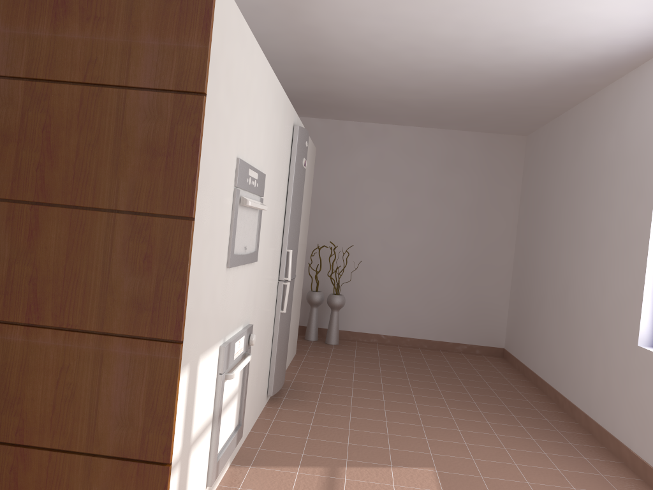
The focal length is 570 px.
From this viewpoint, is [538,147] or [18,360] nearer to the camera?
[18,360]

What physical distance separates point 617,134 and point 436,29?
1569 mm

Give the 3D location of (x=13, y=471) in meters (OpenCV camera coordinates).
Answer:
(-1.03, 0.75, 1.87)

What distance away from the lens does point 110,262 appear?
6.02ft

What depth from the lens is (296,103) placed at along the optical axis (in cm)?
583

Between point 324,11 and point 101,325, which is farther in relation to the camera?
point 324,11

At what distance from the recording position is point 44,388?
186 cm

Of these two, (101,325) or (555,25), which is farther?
(555,25)

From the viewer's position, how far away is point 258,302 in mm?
3156

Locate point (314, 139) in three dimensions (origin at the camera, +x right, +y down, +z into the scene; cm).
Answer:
(-14, -121, 651)

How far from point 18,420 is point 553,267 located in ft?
14.4

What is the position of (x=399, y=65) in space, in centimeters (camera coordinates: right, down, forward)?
(55, -134, 423)

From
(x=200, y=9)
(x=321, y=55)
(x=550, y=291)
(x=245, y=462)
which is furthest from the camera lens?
(x=550, y=291)

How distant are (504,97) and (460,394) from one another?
2522 mm

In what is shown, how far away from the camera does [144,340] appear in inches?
72.0

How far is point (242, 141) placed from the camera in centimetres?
238

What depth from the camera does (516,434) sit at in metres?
3.72

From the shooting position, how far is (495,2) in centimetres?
300

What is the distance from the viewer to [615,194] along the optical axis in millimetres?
3904

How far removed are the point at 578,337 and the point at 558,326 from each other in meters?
0.46

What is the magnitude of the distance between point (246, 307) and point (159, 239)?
42.0 inches

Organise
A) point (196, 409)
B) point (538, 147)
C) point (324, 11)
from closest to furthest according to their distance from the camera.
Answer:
1. point (196, 409)
2. point (324, 11)
3. point (538, 147)

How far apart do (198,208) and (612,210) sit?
3.18 meters
